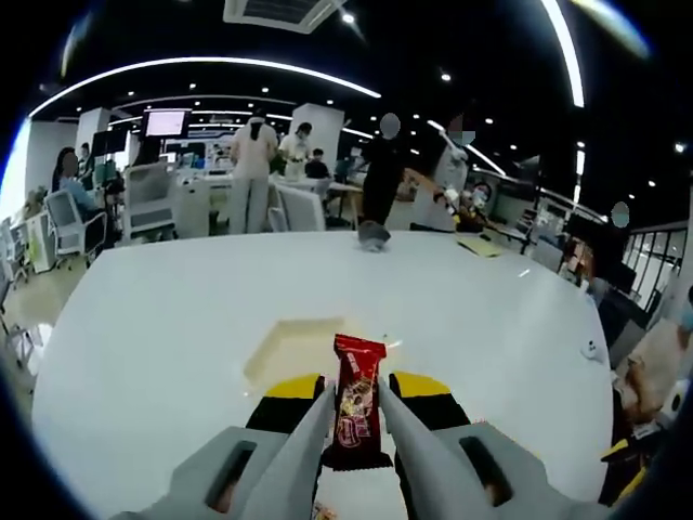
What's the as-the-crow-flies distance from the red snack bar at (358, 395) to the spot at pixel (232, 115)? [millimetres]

6527

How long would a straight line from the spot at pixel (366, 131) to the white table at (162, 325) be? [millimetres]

5977

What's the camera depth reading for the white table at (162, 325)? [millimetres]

294

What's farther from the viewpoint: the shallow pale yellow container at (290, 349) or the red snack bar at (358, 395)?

shallow pale yellow container

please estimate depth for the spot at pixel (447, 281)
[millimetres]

692

